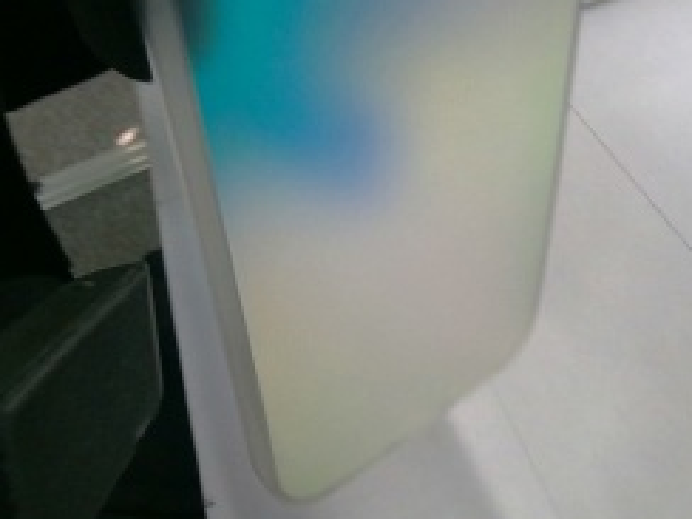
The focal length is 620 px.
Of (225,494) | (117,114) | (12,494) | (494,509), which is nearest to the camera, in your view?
(12,494)

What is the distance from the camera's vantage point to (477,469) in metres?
0.203

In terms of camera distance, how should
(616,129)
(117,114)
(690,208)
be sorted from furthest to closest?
(117,114) > (616,129) > (690,208)

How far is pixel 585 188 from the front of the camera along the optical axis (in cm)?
25.7

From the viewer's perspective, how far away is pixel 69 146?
159.2cm

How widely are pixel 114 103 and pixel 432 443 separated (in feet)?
5.364

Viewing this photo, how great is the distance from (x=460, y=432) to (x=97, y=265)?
1.271 meters

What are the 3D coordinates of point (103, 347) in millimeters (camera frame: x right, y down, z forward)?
(-30, 11, 79)

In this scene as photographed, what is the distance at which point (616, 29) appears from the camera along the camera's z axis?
305mm

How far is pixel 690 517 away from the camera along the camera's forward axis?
18.1cm

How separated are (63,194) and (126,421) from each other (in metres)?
1.556

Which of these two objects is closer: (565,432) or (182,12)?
(182,12)

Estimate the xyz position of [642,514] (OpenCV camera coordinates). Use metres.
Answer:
(0.091, 0.079, 0.185)

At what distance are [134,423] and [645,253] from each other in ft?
0.680

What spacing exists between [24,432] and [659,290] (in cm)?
22.0

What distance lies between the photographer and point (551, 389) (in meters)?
0.212

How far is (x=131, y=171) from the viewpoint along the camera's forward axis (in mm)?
1489

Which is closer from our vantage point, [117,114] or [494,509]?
[494,509]

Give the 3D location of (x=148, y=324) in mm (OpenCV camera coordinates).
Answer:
(-29, 10, 93)

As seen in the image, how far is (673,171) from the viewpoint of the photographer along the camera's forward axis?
0.252 meters

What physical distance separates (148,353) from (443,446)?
0.467 feet

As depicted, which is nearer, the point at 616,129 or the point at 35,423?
the point at 35,423

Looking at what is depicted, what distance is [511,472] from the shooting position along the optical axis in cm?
20.0
